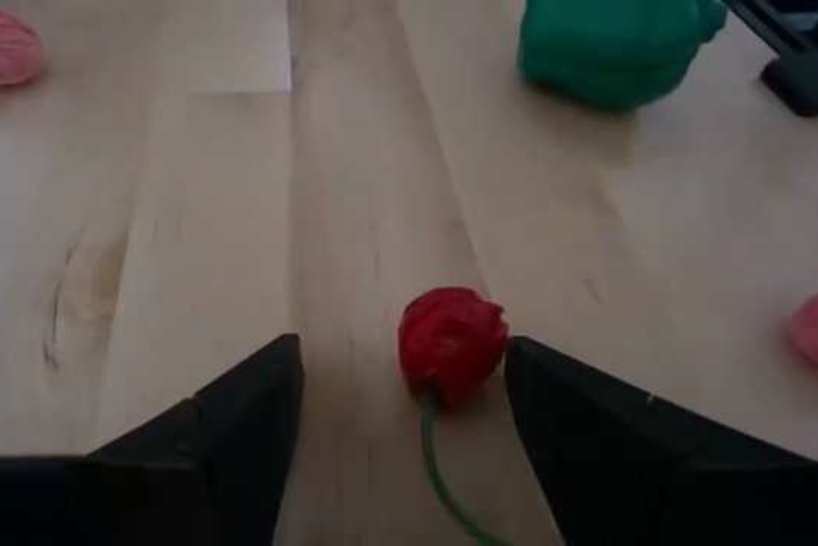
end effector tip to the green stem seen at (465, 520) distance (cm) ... 3.4
